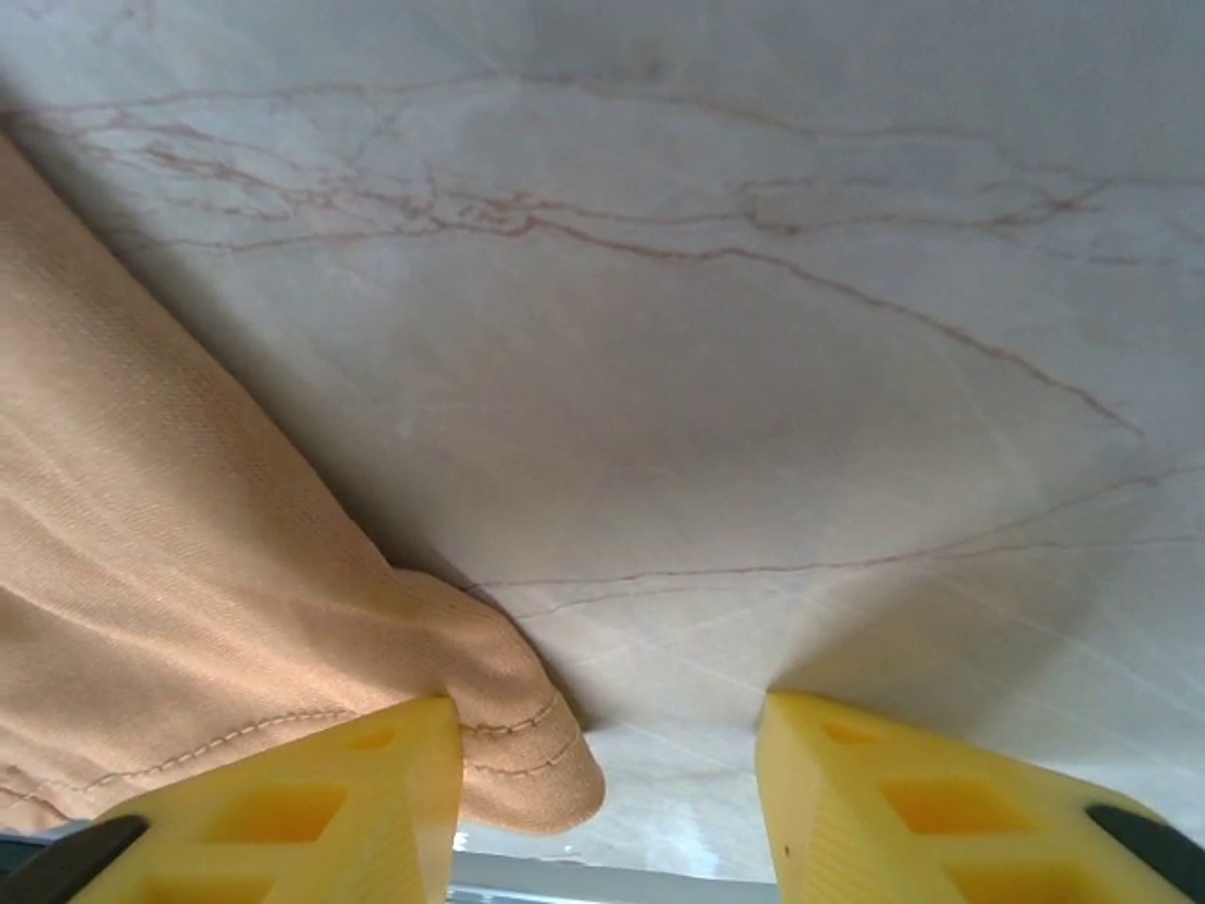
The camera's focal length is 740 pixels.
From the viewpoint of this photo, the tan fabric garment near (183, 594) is 8.7 cm away.
